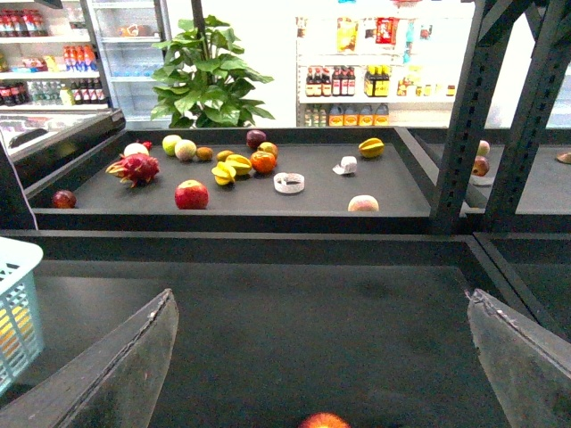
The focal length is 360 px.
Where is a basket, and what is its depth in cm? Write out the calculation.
Position in the image: (13, 304)
Edges: (21, 241), (21, 373)
Size in pixels = 373 − 241 = 132 px
Actual size ≈ 19.1 cm
Depth = focal length × actual size / size in pixels = 360 × 19.1 / 132 = 52.1 cm
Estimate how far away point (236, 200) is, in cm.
110.3
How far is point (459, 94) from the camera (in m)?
0.656
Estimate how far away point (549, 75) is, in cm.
62.7
